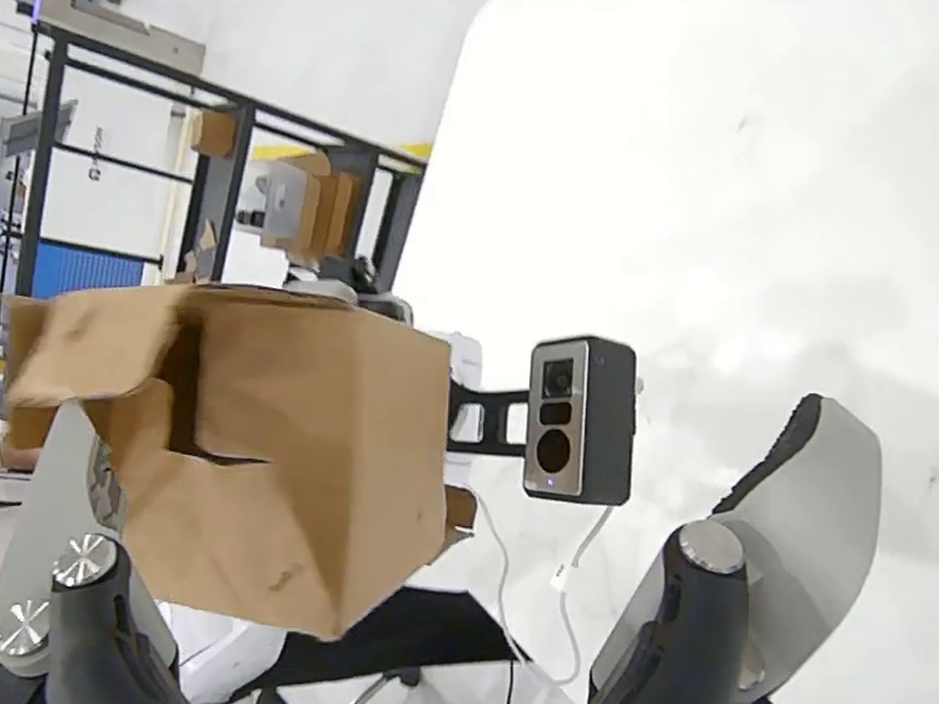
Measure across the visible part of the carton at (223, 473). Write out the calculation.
Actual size ≈ 8.4 cm
Edge pixels: (215, 612), (236, 287)
Size in pixels = √((236 − 215)² + (612 − 287)²) = 326 px
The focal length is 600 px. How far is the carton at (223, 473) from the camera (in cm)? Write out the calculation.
Distance = focal length × actual size ÷ size in pixels = 600 × 8.4 ÷ 326 = 15.5 cm
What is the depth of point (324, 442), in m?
0.147
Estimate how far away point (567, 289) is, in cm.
54.6
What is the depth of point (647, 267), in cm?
47.9
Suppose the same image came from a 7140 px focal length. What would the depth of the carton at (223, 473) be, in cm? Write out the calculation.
Distance = focal length × actual size ÷ size in pixels = 7140 × 8.4 ÷ 326 = 184.0 cm
